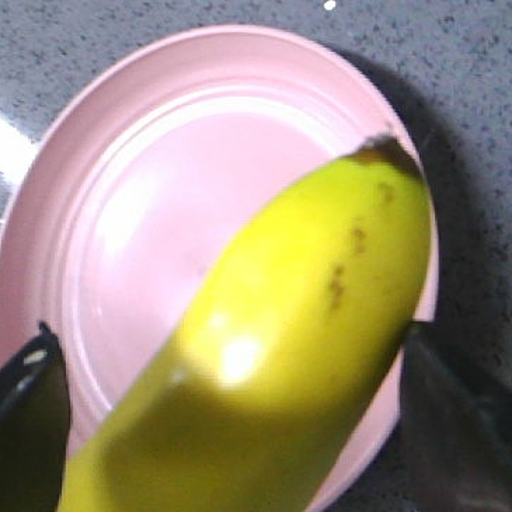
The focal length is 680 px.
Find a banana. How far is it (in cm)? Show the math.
Pixel: (219, 445)
Edges: (185, 312), (349, 434)
Size in the image = √((349 − 185)² + (434 − 312)²) = 204 px
True size ≈ 3.4 cm
Depth = focal length × true size / size in the image = 680 × 3.4 / 204 = 11.3 cm
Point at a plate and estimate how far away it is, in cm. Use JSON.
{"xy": [206, 121], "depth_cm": 29.4}
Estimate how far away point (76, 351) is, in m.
0.30
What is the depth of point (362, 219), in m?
0.11
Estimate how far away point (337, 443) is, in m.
0.11
